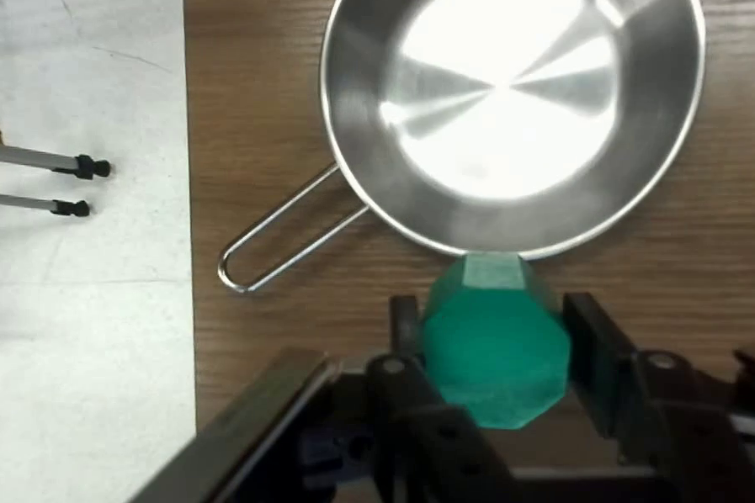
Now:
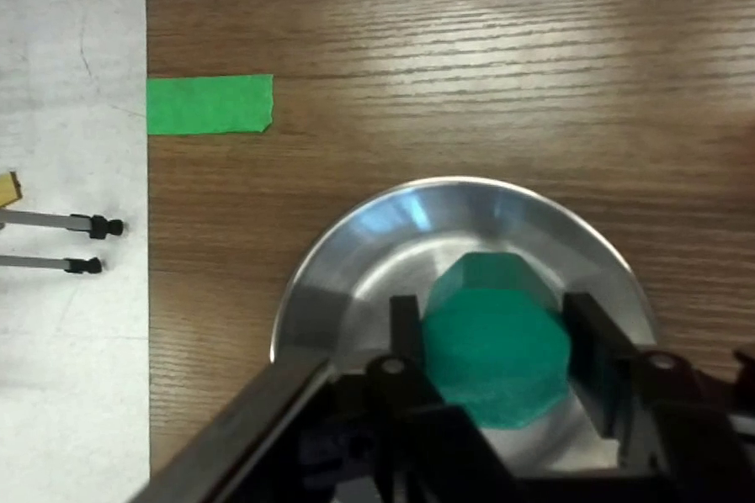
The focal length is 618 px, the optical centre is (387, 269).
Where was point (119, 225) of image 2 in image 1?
[105, 167]
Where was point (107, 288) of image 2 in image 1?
[95, 232]
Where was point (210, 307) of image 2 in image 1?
[253, 78]
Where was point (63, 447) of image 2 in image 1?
[55, 396]
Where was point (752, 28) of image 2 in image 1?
out of view
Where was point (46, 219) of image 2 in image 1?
[30, 160]
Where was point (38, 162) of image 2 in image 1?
[18, 108]
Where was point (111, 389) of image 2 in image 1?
[103, 334]
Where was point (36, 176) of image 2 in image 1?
[17, 122]
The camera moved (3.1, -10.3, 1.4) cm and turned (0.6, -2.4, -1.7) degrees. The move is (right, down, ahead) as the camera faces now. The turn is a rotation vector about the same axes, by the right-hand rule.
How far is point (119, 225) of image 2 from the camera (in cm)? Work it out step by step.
Same point in image 1: (105, 167)
Lens distortion: small
Without the rotation = (105, 167) rotated by (-0.6, 2.4, 1.7) degrees = (139, 168)
Disparity in y = 168 − 225 = -57 px
Pixels from centre = 168 − 269 = -101 px
Depth = (focal length × move down − pixels from centre × move ahead) / disparity = (618 × (-10.3) − (-101) × 1.4) / (-57) = (-6365.4 − (-141.4)) / (-57) = -6224 / (-57) = 109.2 cm
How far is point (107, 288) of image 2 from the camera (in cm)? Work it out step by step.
Same point in image 1: (95, 232)
Lens distortion: small
Without the rotation = (95, 232) rotated by (-0.6, 2.4, 1.7) degrees = (127, 231)
Disparity in y = 231 − 288 = -57 px
Pixels from centre = 231 − 269 = -38 px
Depth = (focal length × move down − pixels from centre × move ahead) / disparity = (618 × (-10.3) − (-38) × 1.4) / (-57) = (-6365.4 − (-53.2)) / (-57) = -6312.2 / (-57) = 110.7 cm
